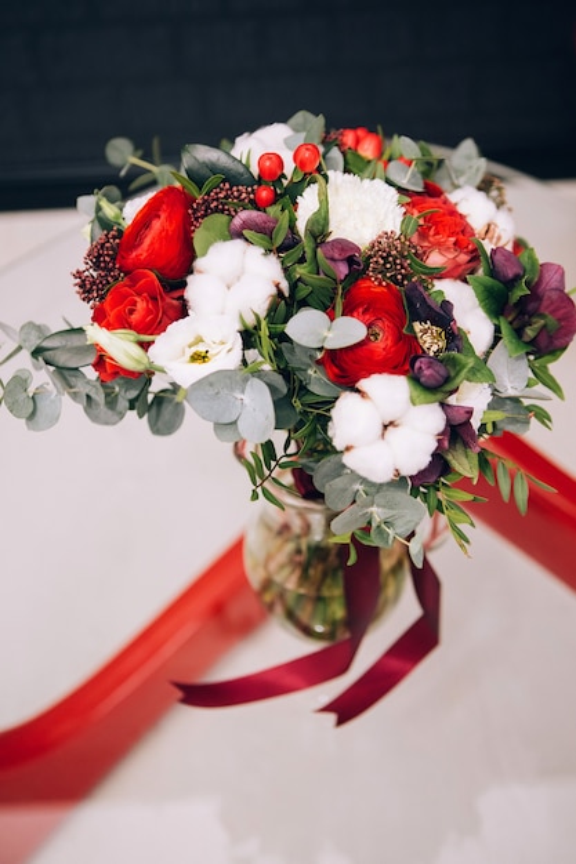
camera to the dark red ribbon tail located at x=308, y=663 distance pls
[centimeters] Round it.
84 cm

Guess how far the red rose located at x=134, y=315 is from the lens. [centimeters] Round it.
64 cm

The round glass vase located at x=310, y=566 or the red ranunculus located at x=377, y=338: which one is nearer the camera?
the red ranunculus

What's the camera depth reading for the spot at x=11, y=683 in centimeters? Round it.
85 cm

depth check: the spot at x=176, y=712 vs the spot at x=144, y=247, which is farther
the spot at x=176, y=712

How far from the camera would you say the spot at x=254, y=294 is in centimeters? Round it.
64 cm

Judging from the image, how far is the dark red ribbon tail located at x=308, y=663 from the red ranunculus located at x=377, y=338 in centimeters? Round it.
29 cm

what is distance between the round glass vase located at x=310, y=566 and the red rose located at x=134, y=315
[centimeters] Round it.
27 cm

